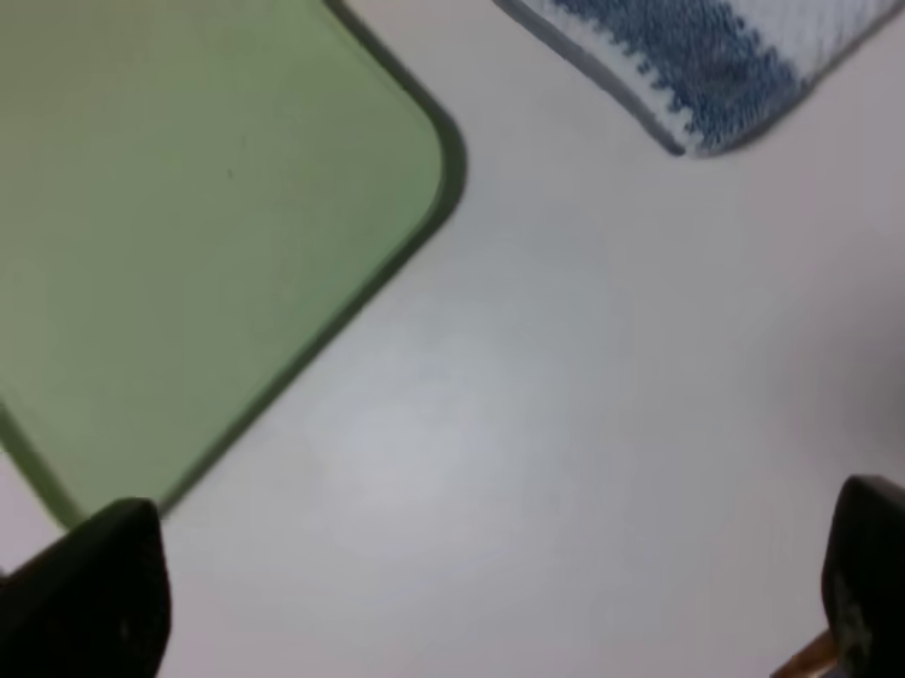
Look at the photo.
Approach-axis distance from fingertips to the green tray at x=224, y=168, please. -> 295 millimeters
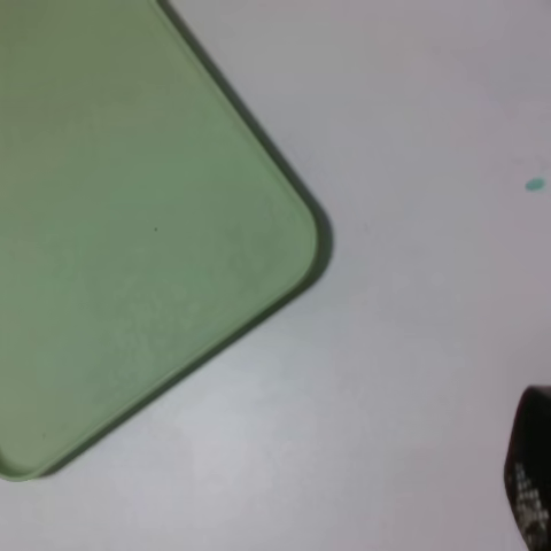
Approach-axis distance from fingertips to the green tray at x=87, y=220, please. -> 341 millimeters
